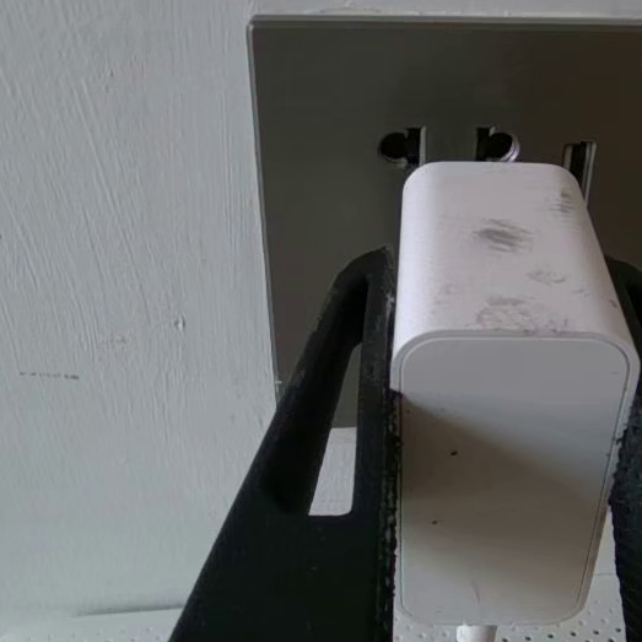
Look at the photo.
To stop the dark-grey square wall socket from being pushed sideways into the white cube-shaped plastic adapter, which side of the dark-grey square wall socket should a stopper go on, right or left, as the camera sees it?
[A] right [B] left
A

Dragging both straight at the camera, does the dark-grey square wall socket reach it before the white cube-shaped plastic adapter?
[A] yes [B] no
B

To reach the dark-grey square wall socket starting at the white cube-shaped plastic adapter, which would be the wrong way to move in the image, left or right?
[A] left [B] right
B

With two side-by-side cameras at this spot, which would have the bigger pixel offset between views: the dark-grey square wall socket or the white cube-shaped plastic adapter?
[A] the white cube-shaped plastic adapter [B] the dark-grey square wall socket
A

